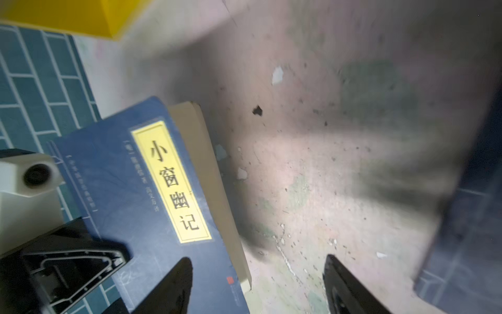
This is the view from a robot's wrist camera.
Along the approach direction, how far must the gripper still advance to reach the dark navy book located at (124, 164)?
5.5 cm.

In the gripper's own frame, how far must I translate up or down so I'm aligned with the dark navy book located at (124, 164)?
2.7 cm up.

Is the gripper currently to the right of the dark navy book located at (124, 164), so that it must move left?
Yes.

